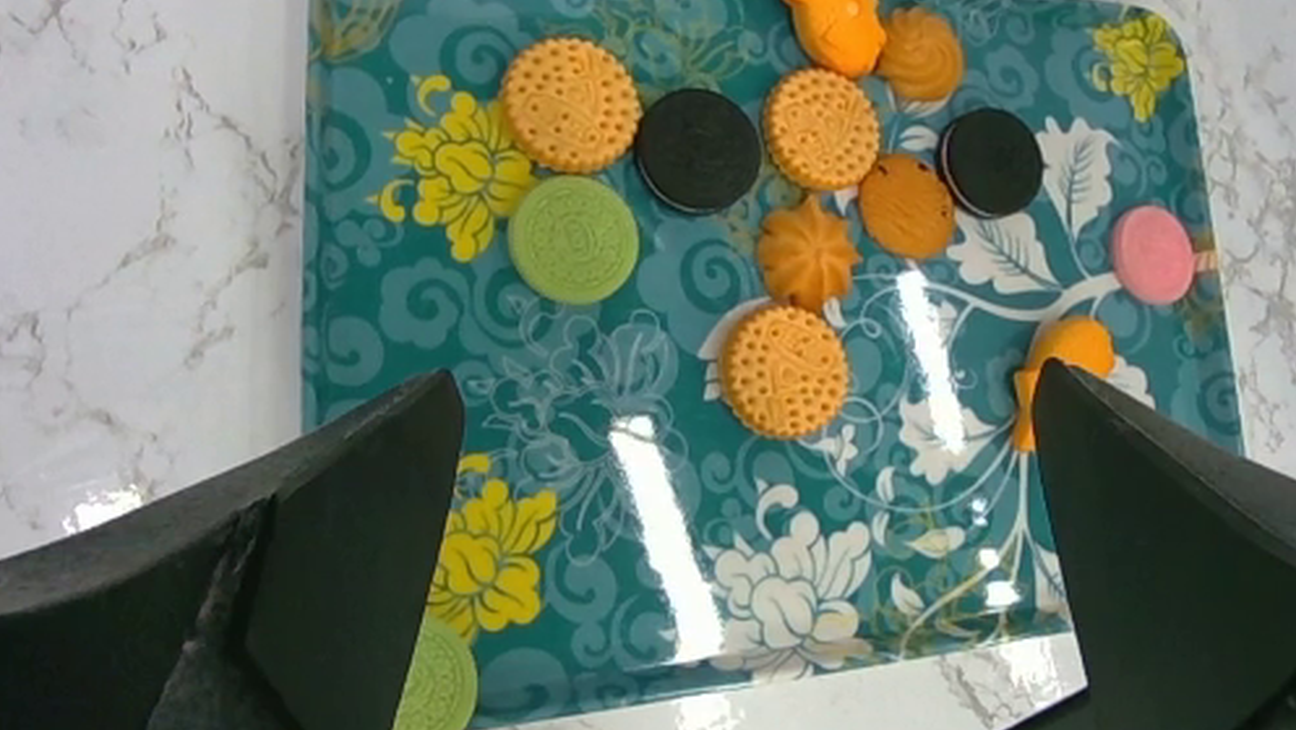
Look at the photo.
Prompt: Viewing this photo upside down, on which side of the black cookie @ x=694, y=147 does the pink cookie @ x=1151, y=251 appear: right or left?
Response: Left

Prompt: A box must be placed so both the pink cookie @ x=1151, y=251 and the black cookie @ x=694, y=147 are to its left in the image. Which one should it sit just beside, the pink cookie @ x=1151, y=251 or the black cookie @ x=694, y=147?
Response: The pink cookie

